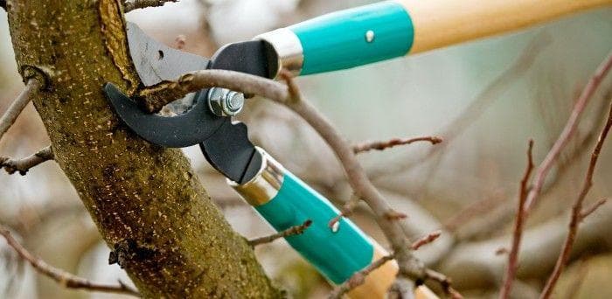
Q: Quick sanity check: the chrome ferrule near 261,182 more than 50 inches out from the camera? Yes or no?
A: No
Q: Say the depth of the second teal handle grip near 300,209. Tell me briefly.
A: Roughly 36.4 inches from the viewpoint.
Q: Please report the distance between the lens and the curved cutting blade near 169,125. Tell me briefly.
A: It's roughly 30.2 inches from the lens.
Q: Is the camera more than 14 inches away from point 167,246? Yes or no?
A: Yes
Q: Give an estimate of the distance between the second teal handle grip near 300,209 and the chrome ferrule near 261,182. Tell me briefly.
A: About 1.9 inches, straight-line.
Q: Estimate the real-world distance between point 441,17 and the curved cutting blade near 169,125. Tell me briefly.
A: ~10.1 inches
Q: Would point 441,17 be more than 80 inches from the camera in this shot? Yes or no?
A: No
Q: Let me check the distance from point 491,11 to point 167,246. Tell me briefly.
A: ~12.9 inches
